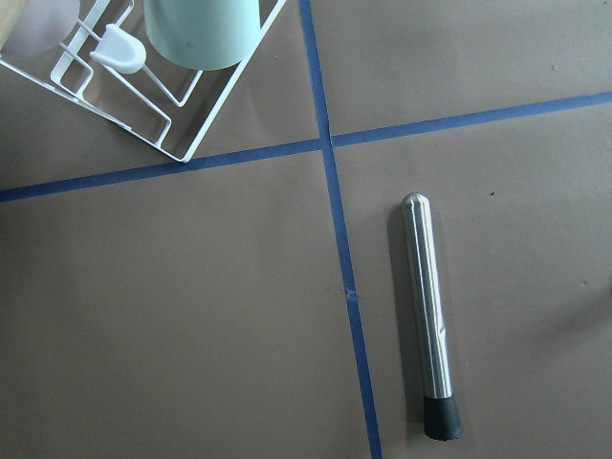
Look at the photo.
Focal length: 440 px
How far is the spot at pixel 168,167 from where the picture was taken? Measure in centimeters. Approx. 38.0 centimeters
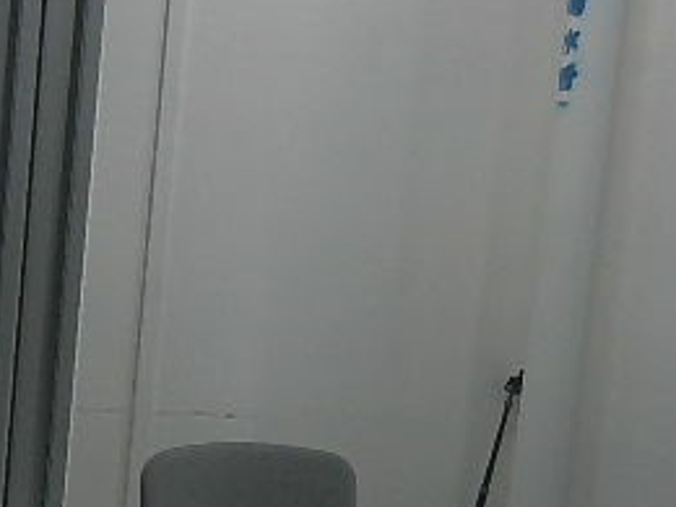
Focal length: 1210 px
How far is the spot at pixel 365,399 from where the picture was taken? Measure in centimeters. Approx. 286.9 centimeters
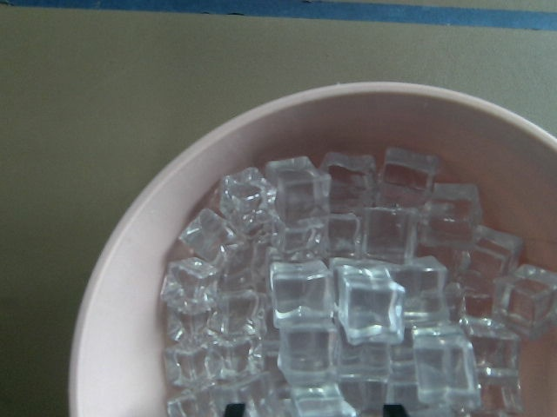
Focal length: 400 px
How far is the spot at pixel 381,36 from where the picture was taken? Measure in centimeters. Approx. 22.8 centimeters
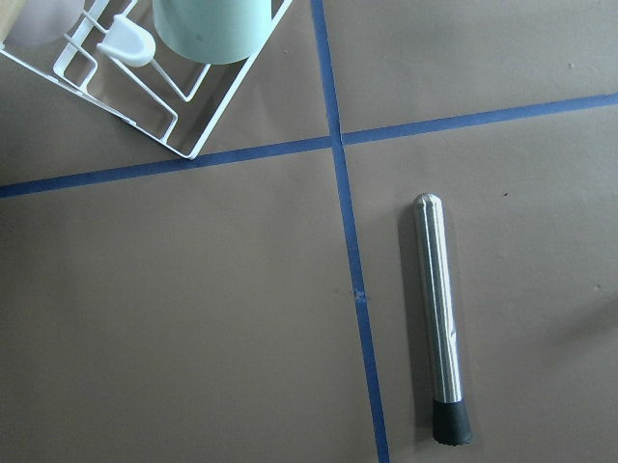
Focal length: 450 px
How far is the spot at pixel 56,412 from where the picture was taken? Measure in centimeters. Approx. 38.1 centimeters
